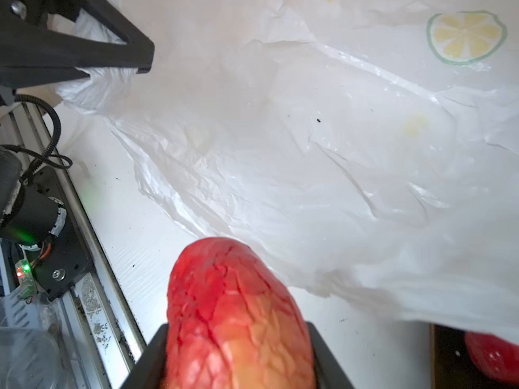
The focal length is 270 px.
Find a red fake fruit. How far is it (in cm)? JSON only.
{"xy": [240, 376], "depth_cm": 6.3}
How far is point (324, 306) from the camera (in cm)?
24.7
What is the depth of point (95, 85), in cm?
15.7
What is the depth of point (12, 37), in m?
0.120
